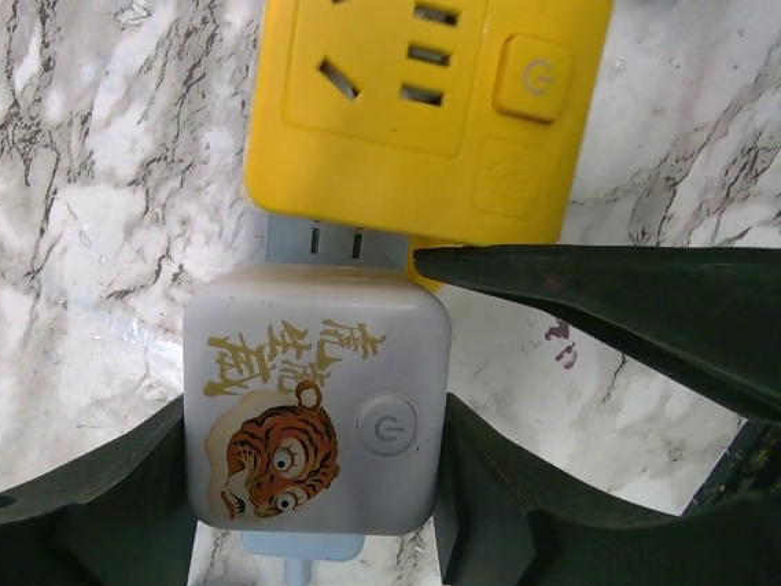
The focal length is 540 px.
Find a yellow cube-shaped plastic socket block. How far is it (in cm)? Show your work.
Position in the image: (428, 120)
Endpoints: (253, 122), (585, 122)
Size in the image = 585 - 253 = 332 px
Actual size ≈ 5.9 cm
Depth = focal length × actual size / size in the image = 540 × 5.9 / 332 = 9.6 cm
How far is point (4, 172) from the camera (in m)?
0.18
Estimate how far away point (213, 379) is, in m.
0.11
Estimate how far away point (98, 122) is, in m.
0.18
